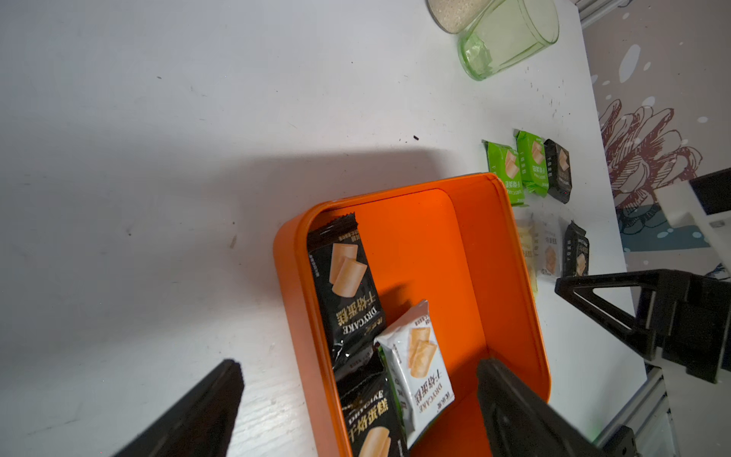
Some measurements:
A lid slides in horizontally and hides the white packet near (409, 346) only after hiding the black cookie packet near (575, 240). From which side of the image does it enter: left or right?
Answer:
right
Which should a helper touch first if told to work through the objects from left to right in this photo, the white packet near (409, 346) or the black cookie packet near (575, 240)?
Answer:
the white packet
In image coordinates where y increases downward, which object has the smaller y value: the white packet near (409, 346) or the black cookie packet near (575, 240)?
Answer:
the black cookie packet
